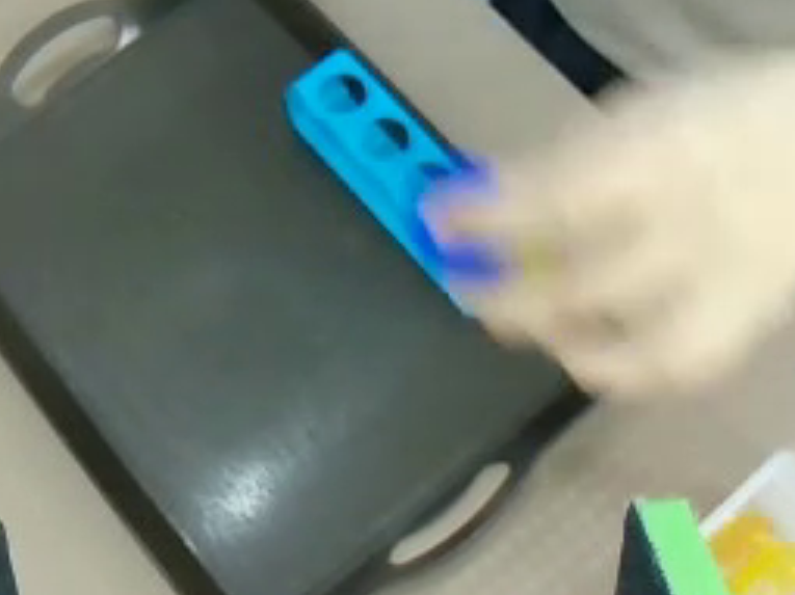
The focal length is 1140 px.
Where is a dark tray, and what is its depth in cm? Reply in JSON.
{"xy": [269, 387], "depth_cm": 65.3}
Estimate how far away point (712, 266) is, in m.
0.348
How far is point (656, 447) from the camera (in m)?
0.624
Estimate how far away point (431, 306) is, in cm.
66.3
